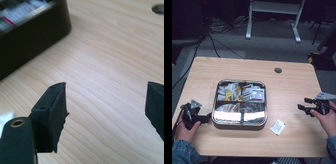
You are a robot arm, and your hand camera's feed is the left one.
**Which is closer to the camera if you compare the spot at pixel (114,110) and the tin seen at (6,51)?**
Between the spot at pixel (114,110) and the tin seen at (6,51), the one closer to the camera is the spot at pixel (114,110).

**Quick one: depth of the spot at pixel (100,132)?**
The camera is separated from the spot at pixel (100,132) by 16.9 cm.

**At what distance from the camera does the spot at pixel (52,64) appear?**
In this image, the depth of the spot at pixel (52,64) is roughly 24.5 cm.

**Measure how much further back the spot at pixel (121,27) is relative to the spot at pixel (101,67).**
From the viewpoint, the spot at pixel (121,27) is farther than the spot at pixel (101,67) by approximately 5.5 cm.

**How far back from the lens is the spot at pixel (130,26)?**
The spot at pixel (130,26) is at a depth of 28.2 cm.

